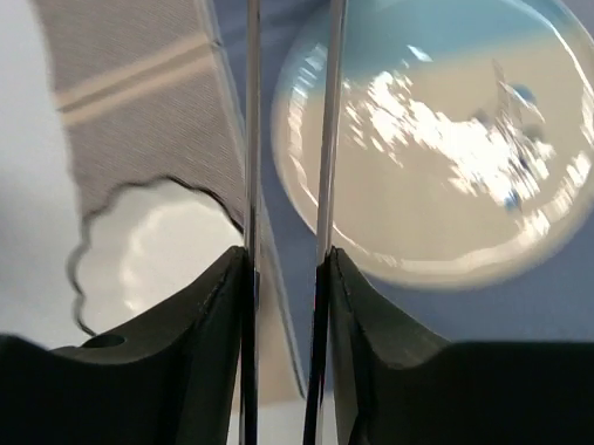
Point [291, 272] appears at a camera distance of 32.4 cm.
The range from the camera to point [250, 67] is 33.1 cm.
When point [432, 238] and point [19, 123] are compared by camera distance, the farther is point [19, 123].
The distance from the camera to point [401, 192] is 29.9 cm.
